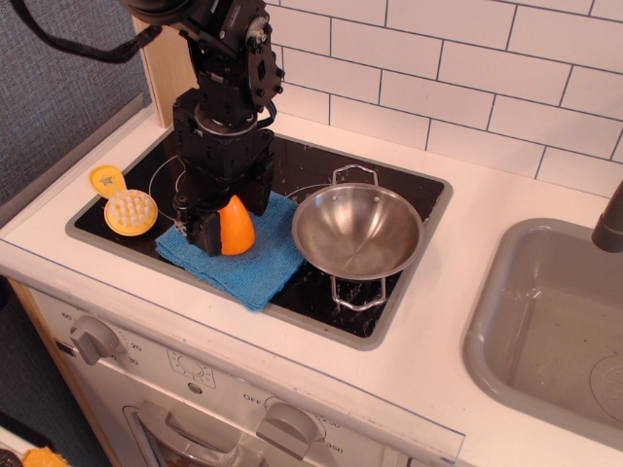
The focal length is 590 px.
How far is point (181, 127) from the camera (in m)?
0.396
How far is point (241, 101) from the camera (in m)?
0.363
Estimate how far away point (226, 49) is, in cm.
31.5
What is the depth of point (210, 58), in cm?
36.2
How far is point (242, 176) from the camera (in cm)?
41.4
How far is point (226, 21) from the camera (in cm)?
30.2
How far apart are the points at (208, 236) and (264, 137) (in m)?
0.087
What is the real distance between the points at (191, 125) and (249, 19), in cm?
9.3
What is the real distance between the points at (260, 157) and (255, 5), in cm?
13.8
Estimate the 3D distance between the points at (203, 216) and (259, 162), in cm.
6.8
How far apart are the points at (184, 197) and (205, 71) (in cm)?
8.5
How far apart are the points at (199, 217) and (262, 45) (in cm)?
12.5
